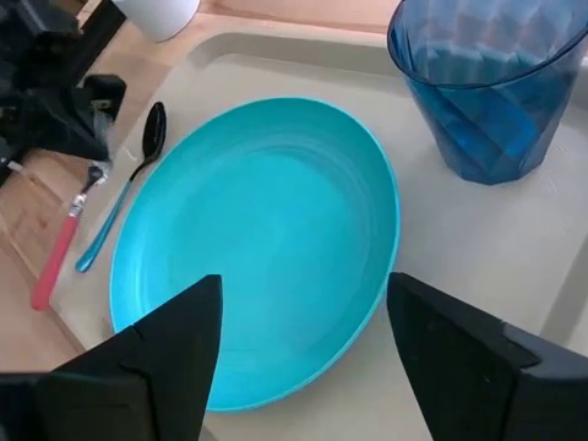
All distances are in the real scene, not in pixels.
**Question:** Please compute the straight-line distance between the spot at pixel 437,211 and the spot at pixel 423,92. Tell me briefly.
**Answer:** 0.103 m or so.

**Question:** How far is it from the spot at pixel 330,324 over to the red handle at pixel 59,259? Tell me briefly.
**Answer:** ~0.322 m

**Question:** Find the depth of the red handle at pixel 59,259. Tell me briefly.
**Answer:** Somewhere near 0.423 m.

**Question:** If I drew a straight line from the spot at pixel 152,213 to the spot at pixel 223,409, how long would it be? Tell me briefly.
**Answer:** Estimated: 0.194 m.

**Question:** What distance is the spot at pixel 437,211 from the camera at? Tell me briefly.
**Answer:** Maybe 0.280 m.

